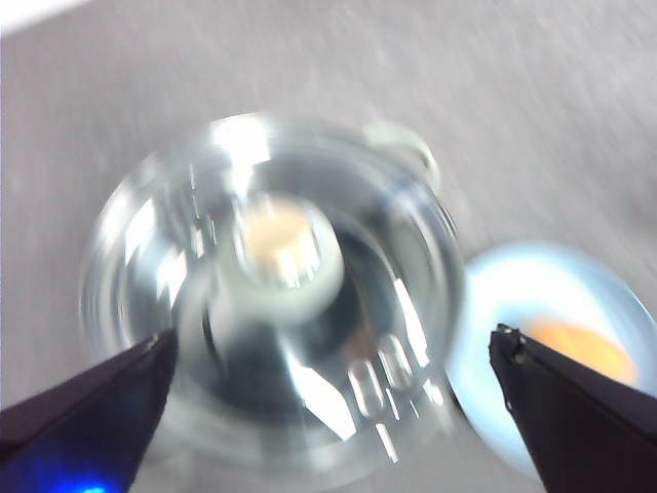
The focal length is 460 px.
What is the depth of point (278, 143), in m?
0.340
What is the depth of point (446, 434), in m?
0.398
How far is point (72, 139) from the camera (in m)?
0.486
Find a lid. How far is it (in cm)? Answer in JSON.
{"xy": [295, 252], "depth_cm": 24.7}
